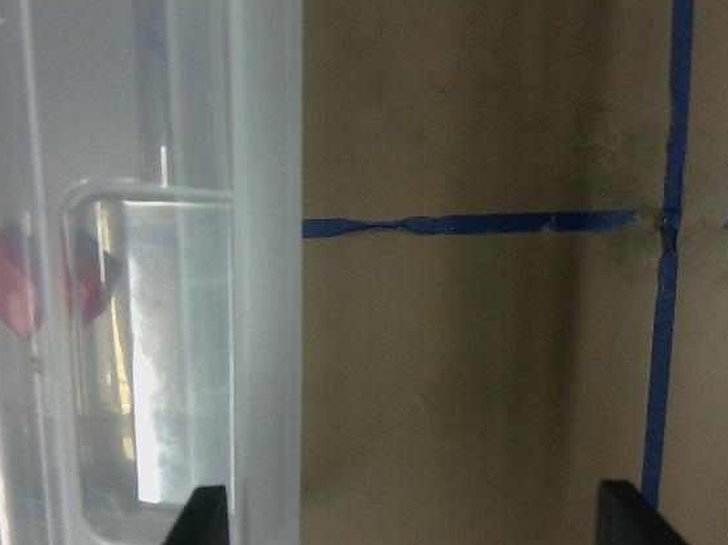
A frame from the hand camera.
Point column 622, row 445 lies at roughly 12.8 inches from the camera.
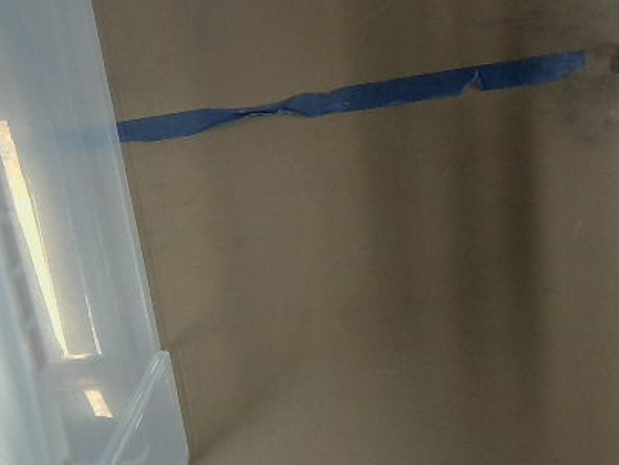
Point column 202, row 201 lies at roughly 11.8 inches from the camera.
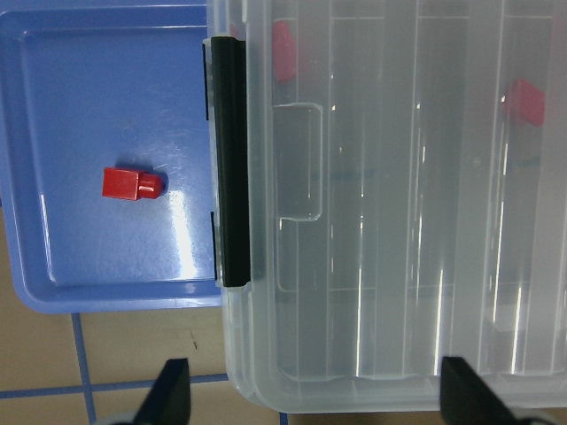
Point column 446, row 362 lies at roughly 5.6 inches from the camera.
